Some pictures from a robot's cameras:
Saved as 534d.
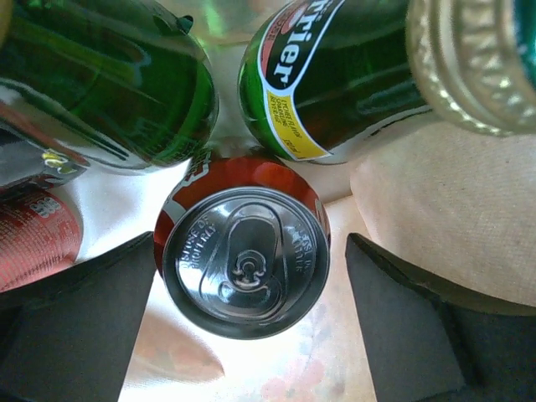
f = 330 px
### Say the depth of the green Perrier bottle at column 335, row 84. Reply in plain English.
The depth is 7.9 cm.

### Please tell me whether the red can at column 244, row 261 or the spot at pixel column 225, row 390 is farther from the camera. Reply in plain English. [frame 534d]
the spot at pixel column 225, row 390

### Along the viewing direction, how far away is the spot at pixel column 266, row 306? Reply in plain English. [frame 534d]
It's 11.0 cm away.

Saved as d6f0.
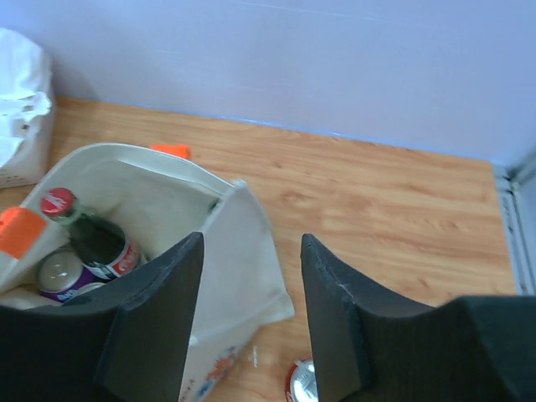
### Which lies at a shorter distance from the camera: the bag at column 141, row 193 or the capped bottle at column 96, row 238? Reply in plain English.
That's the capped bottle.

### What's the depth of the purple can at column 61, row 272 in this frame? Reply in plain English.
37.4 cm from the camera.

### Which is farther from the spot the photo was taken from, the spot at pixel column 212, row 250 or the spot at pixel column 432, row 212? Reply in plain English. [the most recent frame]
The spot at pixel column 432, row 212 is the farther one.

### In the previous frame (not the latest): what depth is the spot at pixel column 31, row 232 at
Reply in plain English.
15.8 cm.

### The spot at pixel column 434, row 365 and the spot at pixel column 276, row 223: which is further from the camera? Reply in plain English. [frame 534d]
the spot at pixel column 276, row 223

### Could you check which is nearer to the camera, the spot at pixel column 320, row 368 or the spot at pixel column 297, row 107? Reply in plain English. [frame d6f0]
The spot at pixel column 320, row 368 is in front.

